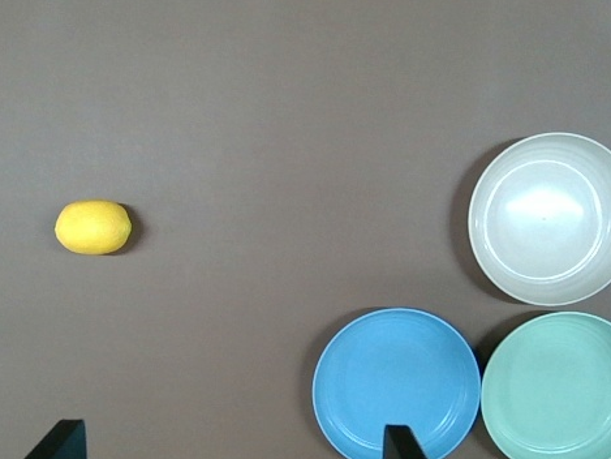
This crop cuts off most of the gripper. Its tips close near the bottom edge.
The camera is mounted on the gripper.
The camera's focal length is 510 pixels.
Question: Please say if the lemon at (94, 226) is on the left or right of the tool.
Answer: left

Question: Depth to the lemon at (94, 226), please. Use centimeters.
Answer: 55.3 cm

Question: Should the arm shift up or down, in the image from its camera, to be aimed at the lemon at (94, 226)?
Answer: up

